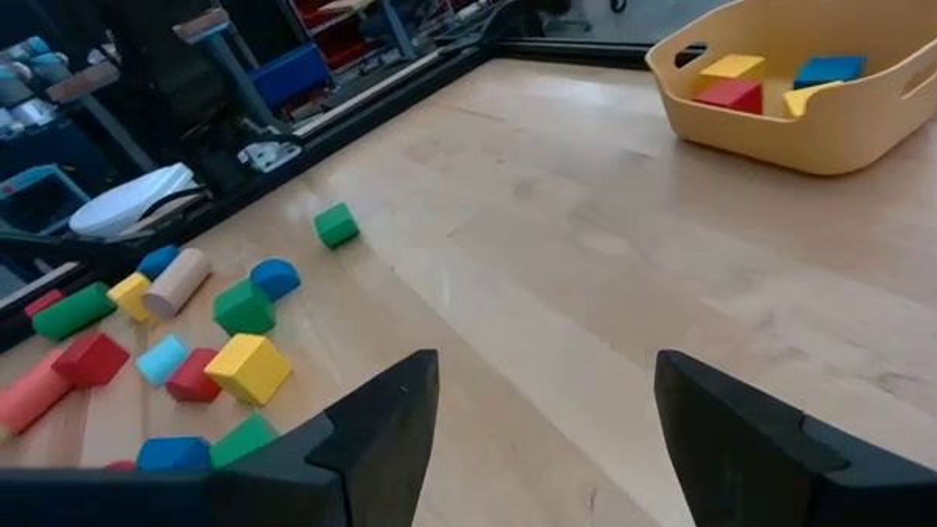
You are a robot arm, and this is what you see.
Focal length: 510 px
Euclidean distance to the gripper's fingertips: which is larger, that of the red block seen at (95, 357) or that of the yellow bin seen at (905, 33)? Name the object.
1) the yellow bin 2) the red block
2

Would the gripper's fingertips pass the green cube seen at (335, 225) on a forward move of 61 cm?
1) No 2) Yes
2

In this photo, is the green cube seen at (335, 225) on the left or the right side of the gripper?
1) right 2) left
2

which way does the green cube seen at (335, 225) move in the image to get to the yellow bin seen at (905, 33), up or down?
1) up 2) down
1

